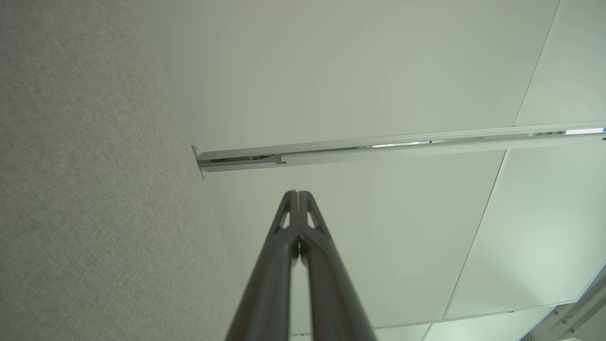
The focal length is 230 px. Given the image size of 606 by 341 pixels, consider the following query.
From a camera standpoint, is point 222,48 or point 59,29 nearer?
point 59,29

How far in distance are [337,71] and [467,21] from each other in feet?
1.174

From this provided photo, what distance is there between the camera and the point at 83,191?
0.165m

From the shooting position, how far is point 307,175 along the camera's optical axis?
2.588ft

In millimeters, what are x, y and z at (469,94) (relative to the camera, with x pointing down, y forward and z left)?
(-258, 680, -497)

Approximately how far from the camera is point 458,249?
40.55 inches

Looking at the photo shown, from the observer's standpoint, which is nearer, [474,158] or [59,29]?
[59,29]

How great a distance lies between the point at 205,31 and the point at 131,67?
405mm

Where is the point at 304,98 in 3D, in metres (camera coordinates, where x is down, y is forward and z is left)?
(-0.235, 0.664, -0.001)

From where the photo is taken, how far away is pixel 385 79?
65.2 centimetres

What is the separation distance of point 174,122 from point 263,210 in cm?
54.8

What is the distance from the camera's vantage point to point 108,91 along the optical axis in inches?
7.91

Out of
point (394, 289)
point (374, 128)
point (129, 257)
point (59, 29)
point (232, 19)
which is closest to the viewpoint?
point (59, 29)

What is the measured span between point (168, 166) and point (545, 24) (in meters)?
0.970

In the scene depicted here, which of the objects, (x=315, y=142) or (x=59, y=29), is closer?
(x=59, y=29)

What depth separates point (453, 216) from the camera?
3.047 ft

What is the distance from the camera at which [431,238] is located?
98.1 centimetres

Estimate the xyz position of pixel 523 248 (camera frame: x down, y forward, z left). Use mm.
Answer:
(326, 1060, -1047)

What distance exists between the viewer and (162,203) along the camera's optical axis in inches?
10.46

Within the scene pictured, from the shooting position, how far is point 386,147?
763 millimetres

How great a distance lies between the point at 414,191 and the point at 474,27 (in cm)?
52.0

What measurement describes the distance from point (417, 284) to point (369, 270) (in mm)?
297

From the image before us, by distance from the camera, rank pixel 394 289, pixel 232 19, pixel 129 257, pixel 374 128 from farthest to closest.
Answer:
pixel 394 289, pixel 374 128, pixel 232 19, pixel 129 257
